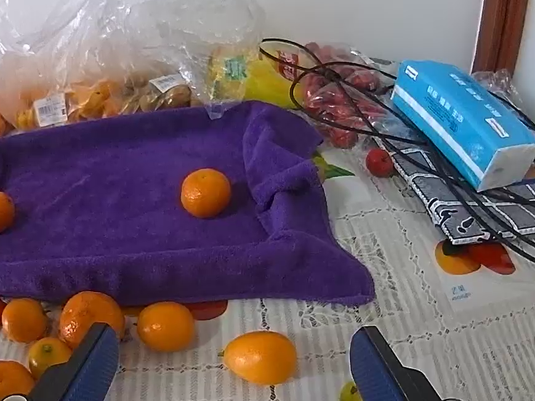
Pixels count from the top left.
For a two-finger grasp, how wide is the orange at pixel 207,191?
1: 4.0 cm
2: 8.0 cm
3: 2.0 cm
4: 16.0 cm
Answer: 1
